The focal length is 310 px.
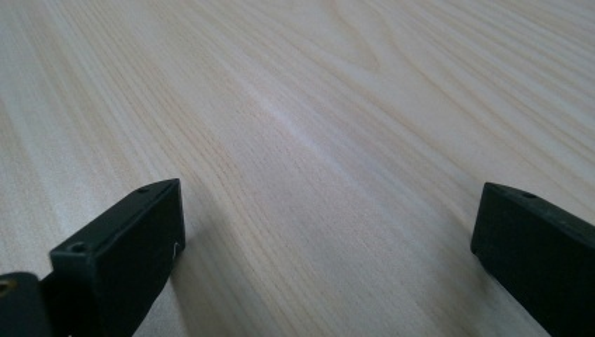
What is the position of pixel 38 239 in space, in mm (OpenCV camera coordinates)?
(-85, 23, 99)

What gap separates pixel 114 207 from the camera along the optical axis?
0.210ft

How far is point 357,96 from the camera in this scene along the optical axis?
0.415 ft

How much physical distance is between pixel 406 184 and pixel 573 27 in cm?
12.4

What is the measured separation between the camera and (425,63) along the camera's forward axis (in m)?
0.14

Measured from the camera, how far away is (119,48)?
14.1 cm

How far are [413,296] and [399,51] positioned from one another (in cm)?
10.4

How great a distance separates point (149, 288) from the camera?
0.206ft

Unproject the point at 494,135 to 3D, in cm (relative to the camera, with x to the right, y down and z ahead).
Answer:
(7.6, -1.3, 11.7)

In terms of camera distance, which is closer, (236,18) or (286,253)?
(286,253)

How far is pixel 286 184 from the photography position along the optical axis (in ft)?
0.35

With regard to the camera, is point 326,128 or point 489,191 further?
point 326,128

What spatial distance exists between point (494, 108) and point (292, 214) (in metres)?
0.09

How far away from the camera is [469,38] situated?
142mm

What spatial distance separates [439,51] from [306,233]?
0.10m

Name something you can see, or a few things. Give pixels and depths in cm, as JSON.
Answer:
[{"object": "table", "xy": [316, 106], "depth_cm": 12.4}]

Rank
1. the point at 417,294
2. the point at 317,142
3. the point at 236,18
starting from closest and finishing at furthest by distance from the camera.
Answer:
the point at 417,294, the point at 317,142, the point at 236,18

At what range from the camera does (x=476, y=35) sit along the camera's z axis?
143mm
